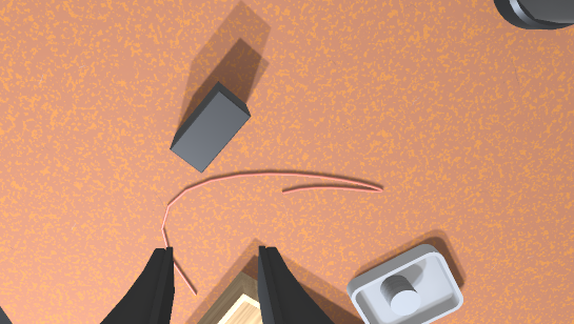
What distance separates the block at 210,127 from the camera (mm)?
276 mm

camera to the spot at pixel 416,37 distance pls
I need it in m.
0.333 m

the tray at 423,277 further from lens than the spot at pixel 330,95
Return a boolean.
true

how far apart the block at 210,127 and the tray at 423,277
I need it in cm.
28.3 cm

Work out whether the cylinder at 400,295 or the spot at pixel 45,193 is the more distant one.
the cylinder at 400,295

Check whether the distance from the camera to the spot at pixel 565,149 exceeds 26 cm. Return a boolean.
true

